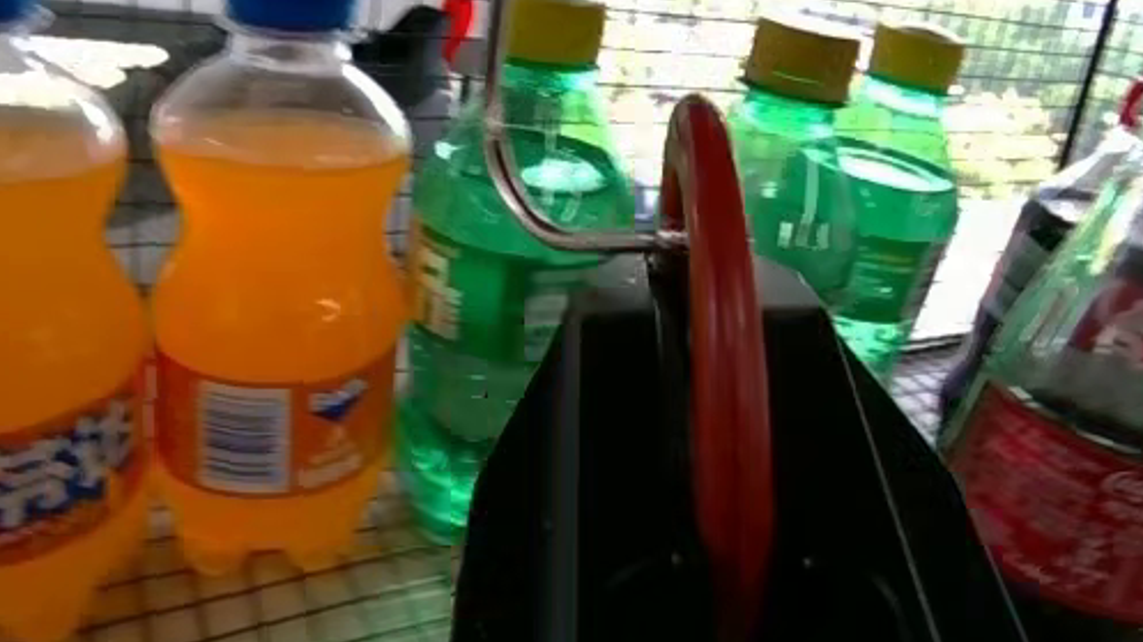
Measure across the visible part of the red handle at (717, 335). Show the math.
Actual size ≈ 4.1 cm
Edges: (692, 95), (749, 637)
Size in pixels = sqrt((749 - 692)^2 + (637 - 95)^2) = 545 px
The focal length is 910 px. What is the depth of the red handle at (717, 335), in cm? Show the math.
Distance from the camera = focal length * actual size / size in pixels = 910 * 4.1 / 545 = 6.8 cm
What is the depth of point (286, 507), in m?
0.221
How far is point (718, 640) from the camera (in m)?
0.061
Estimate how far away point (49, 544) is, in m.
0.192
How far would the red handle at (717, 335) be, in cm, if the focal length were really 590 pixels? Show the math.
Distance from the camera = focal length * actual size / size in pixels = 590 * 4.1 / 545 = 4.4 cm
